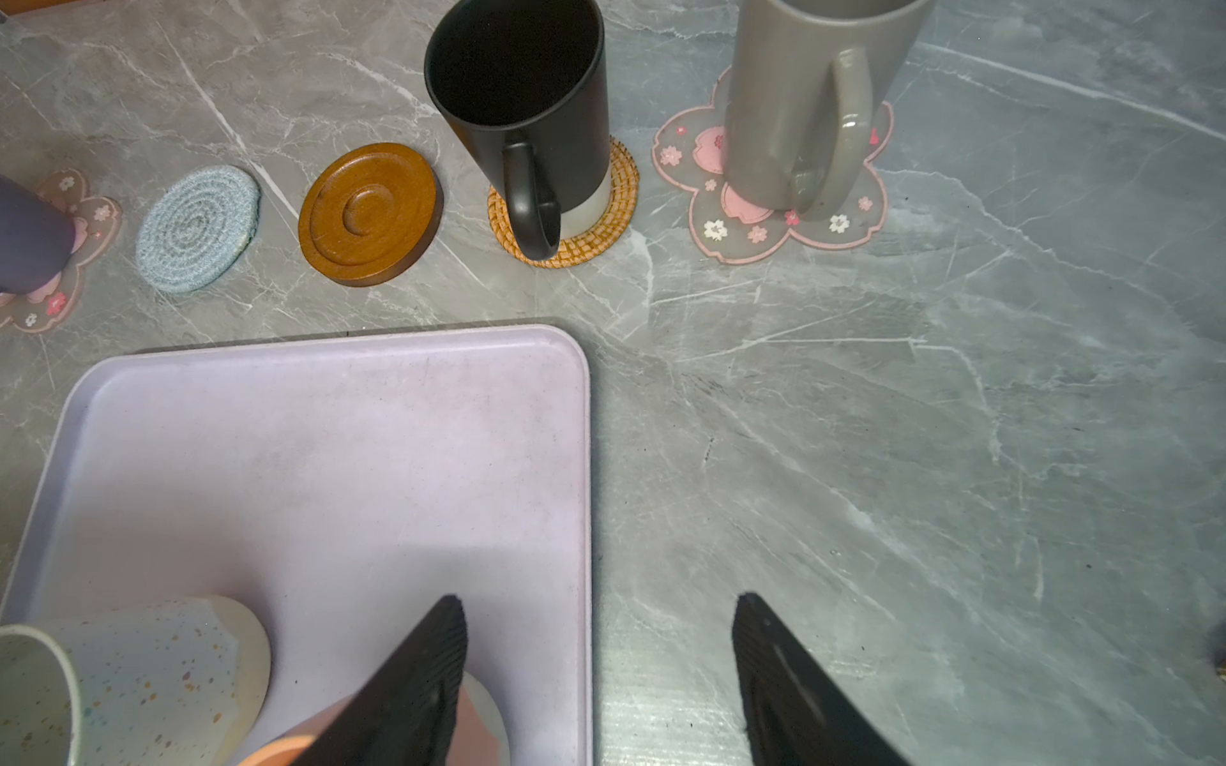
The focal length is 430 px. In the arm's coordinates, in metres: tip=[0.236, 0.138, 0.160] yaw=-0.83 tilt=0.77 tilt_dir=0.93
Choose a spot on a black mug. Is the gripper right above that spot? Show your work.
Black mug: pixel (517, 89)
Where the gripper would land: (644, 550)
Gap right in the image ≈ -0.061 m
Gap up in the image ≈ 0.244 m
Image right, in the arm's axes = (cos(yaw), sin(yaw)) = (cos(-0.83), sin(-0.83)) = (0.675, -0.738)
Image up, in the arm's axes = (-sin(yaw), cos(yaw)) = (0.738, 0.675)
Move = gap right * image right + gap up * image up = -0.061 * (0.675, -0.738) + 0.244 * (0.738, 0.675) = (0.139, 0.210) m
Goal = tip + move = (0.236, 0.138) + (0.139, 0.210) = (0.375, 0.348) m
Length of the move = sqrt(0.139^2 + 0.210^2) = 0.252 m
Lined up (within 0.02 m)? 0.252 >= 0.02, so no
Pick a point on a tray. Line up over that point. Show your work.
Tray: pixel (338, 480)
Where the gripper would land: (644, 550)
Gap right in the image ≈ -0.190 m
Gap up in the image ≈ 0.037 m
Image right, in the arm's axes = (cos(yaw), sin(yaw)) = (cos(-0.83), sin(-0.83)) = (0.675, -0.738)
Image up, in the arm's axes = (-sin(yaw), cos(yaw)) = (0.738, 0.675)
Move = gap right * image right + gap up * image up = -0.190 * (0.675, -0.738) + 0.037 * (0.738, 0.675) = (-0.101, 0.165) m
Goal = tip + move = (0.236, 0.138) + (-0.101, 0.165) = (0.135, 0.303) m
Length of the move = sqrt((-0.101)^2 + 0.165^2) = 0.193 m
Lined up before the move (within 0.02 m)? 0.193 >= 0.02, so no
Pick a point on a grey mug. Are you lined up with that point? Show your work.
Grey mug: pixel (819, 57)
Where the gripper would land: (644, 550)
Gap right in the image ≈ 0.087 m
Gap up in the image ≈ 0.189 m
Image right, in the arm's axes = (cos(yaw), sin(yaw)) = (cos(-0.83), sin(-0.83)) = (0.675, -0.738)
Image up, in the arm's axes = (-sin(yaw), cos(yaw)) = (0.738, 0.675)
Move = gap right * image right + gap up * image up = 0.087 * (0.675, -0.738) + 0.189 * (0.738, 0.675) = (0.198, 0.063) m
Goal = tip + move = (0.236, 0.138) + (0.198, 0.063) = (0.434, 0.201) m
Length of the move = sqrt(0.198^2 + 0.063^2) = 0.208 m
Lined up (within 0.02 m)? 0.208 >= 0.02, so no
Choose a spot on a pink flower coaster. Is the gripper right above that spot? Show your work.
Pink flower coaster: pixel (738, 232)
Where the gripper would land: (644, 550)
Gap right in the image ≈ 0.067 m
Gap up in the image ≈ 0.179 m
Image right, in the arm's axes = (cos(yaw), sin(yaw)) = (cos(-0.83), sin(-0.83)) = (0.675, -0.738)
Image up, in the arm's axes = (-sin(yaw), cos(yaw)) = (0.738, 0.675)
Move = gap right * image right + gap up * image up = 0.067 * (0.675, -0.738) + 0.179 * (0.738, 0.675) = (0.177, 0.071) m
Goal = tip + move = (0.236, 0.138) + (0.177, 0.071) = (0.413, 0.209) m
Length of the move = sqrt(0.177^2 + 0.071^2) = 0.191 m
Lined up (within 0.02 m)? 0.191 >= 0.02, so no
